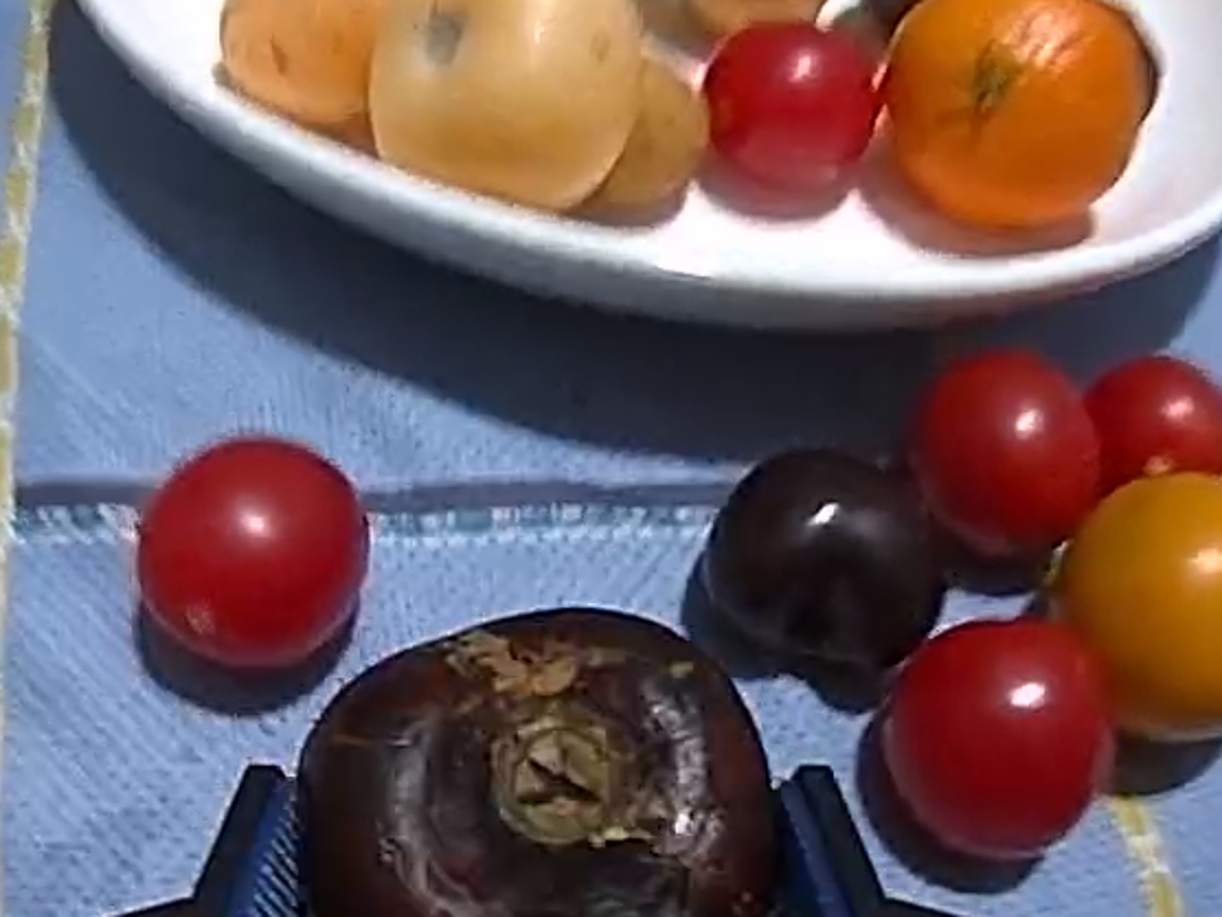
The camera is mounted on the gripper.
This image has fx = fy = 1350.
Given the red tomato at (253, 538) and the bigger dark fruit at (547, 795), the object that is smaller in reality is the red tomato.
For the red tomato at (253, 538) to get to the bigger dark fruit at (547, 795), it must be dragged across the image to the right.
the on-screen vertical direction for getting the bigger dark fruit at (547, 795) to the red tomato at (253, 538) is up
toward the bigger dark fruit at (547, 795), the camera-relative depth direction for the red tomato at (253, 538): closer
